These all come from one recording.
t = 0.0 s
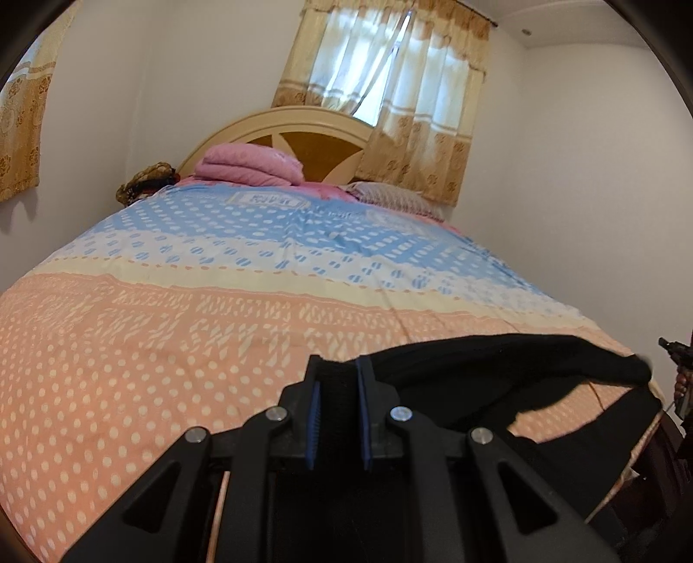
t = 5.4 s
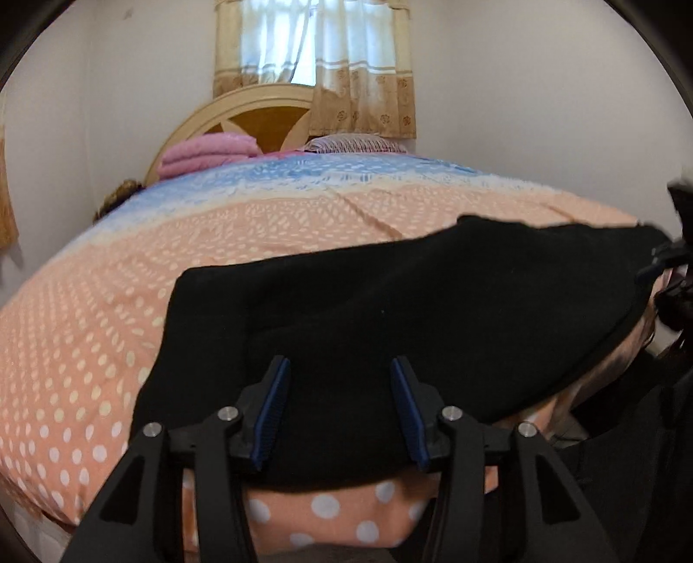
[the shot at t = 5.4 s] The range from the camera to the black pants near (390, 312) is thirteen centimetres.
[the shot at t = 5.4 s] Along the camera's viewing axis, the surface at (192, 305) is fourteen centimetres out.
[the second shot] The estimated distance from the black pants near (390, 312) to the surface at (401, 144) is two hundred nineteen centimetres.
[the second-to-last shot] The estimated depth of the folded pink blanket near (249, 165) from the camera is one hundred nineteen centimetres.
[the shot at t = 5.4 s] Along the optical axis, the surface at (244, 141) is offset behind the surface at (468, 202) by eighty-eight centimetres.
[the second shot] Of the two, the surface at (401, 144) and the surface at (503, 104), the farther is the surface at (401, 144).
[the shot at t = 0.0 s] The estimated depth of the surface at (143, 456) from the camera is fourteen centimetres.
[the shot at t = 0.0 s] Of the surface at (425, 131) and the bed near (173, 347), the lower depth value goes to the bed near (173, 347).
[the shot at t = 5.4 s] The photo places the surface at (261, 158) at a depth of one hundred twenty-four centimetres.
